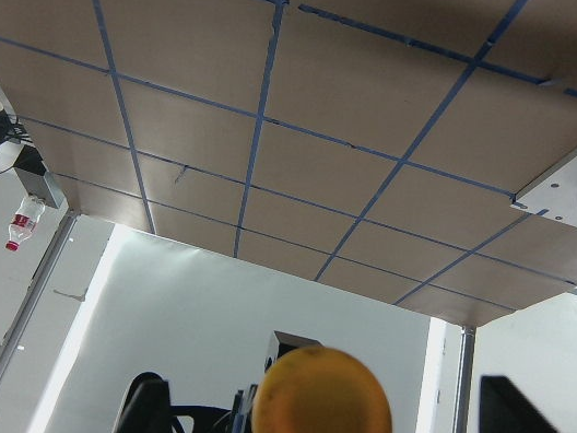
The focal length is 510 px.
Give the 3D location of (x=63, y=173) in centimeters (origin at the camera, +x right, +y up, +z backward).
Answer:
(-53.2, 10.2, -119.8)

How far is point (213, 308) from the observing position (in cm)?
241.5

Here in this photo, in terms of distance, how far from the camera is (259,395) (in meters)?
0.154

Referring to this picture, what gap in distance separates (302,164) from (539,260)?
509 mm

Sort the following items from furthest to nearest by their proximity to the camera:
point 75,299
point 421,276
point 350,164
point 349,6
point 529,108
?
1. point 75,299
2. point 421,276
3. point 350,164
4. point 529,108
5. point 349,6

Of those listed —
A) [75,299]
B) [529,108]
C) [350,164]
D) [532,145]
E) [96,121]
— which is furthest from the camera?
[75,299]

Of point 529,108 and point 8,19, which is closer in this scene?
point 529,108

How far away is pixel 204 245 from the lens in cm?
140.5

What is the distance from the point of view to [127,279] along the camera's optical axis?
2408mm

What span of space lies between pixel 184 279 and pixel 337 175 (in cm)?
168.3

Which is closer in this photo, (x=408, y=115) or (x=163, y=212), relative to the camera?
(x=408, y=115)

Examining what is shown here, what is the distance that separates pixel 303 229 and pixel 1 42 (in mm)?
672

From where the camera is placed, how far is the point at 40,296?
1307mm

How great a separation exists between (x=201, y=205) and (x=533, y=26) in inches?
31.58

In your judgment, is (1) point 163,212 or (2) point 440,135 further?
(1) point 163,212

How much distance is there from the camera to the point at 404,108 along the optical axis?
699mm

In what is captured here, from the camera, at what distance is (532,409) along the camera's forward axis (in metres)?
0.124

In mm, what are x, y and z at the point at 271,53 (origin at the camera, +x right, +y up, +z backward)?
(-22, 215, -665)

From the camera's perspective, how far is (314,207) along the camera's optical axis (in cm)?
103.5

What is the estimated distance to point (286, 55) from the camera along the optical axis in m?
0.660

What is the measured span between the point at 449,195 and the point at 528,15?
386 mm

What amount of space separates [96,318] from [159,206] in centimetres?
134.4

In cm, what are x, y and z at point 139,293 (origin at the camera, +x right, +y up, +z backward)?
(-70.3, -36.3, -239.9)
